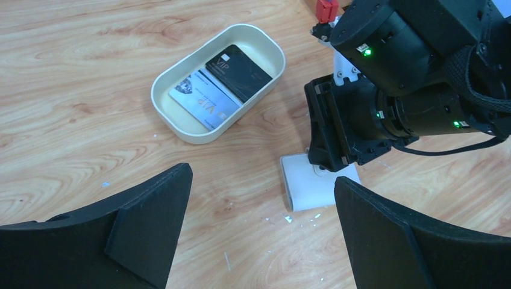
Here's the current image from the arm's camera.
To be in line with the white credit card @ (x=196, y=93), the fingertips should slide 92mm left.
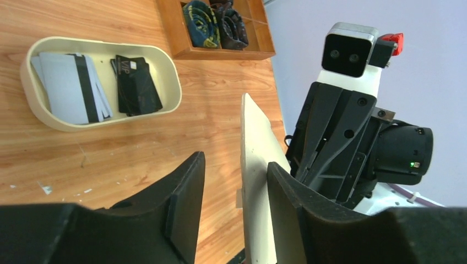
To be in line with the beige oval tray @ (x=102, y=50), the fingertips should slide 184mm left.
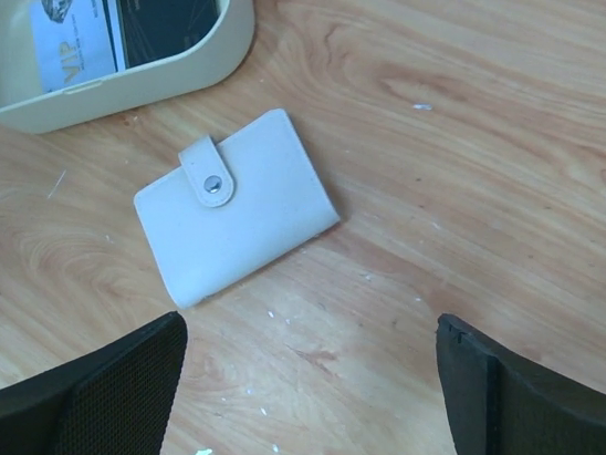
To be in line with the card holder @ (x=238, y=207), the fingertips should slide 44mm left.
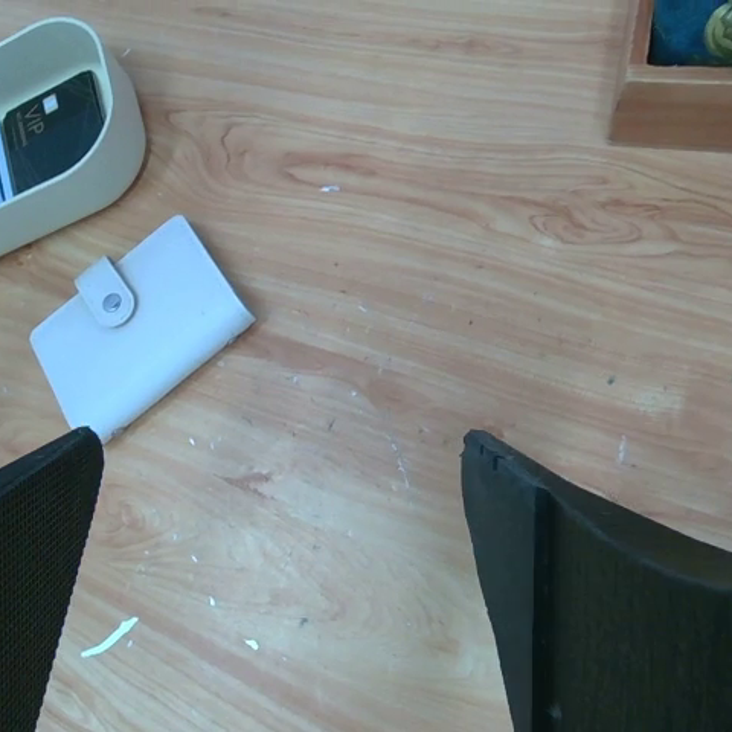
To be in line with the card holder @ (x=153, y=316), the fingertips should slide 69mm left.
